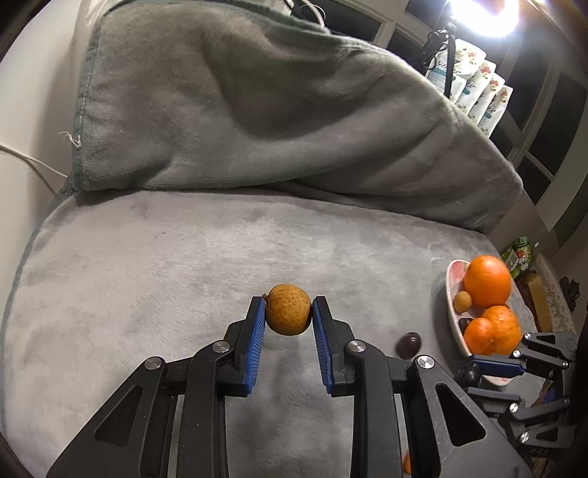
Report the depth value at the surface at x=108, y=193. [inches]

6.8in.

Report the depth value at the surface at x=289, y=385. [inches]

4.9in.

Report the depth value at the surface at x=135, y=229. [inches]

6.3in.

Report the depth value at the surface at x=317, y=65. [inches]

5.9in.

